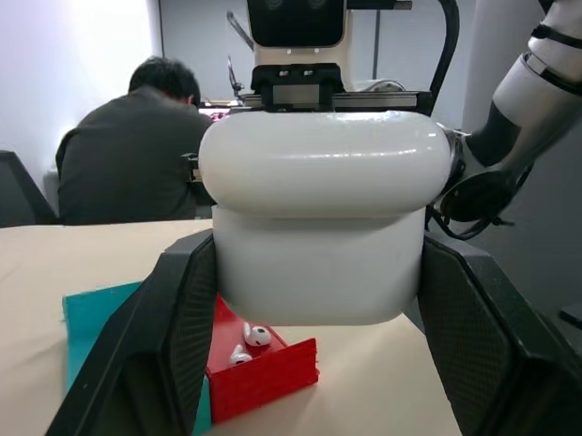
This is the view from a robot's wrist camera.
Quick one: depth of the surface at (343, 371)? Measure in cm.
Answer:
31.0
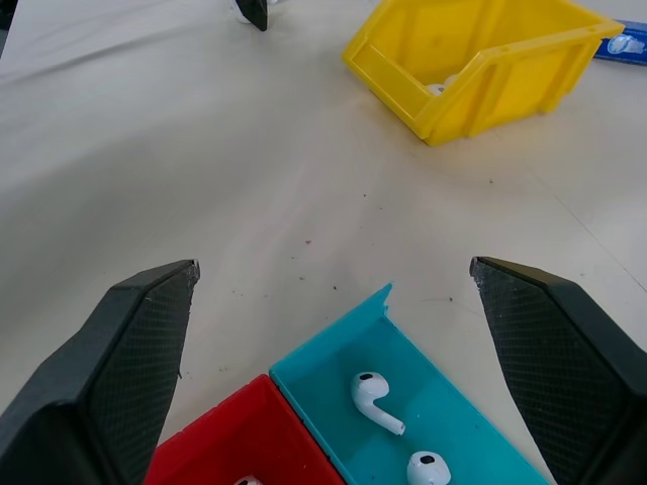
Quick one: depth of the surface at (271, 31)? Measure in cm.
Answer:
44.1
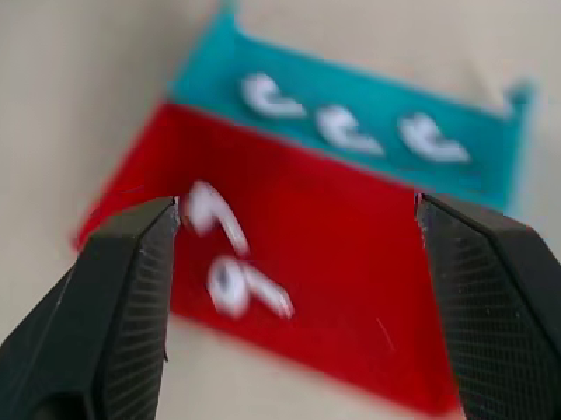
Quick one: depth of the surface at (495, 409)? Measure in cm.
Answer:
7.4
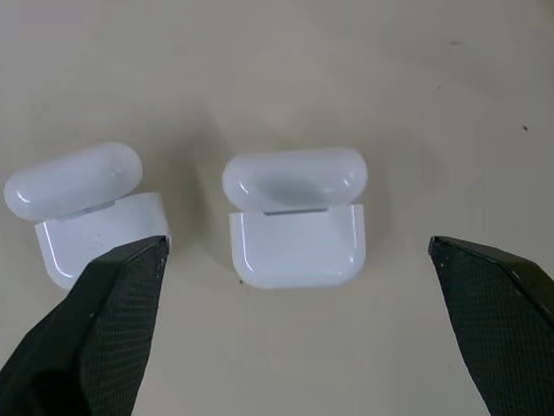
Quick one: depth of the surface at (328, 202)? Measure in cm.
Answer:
12.6
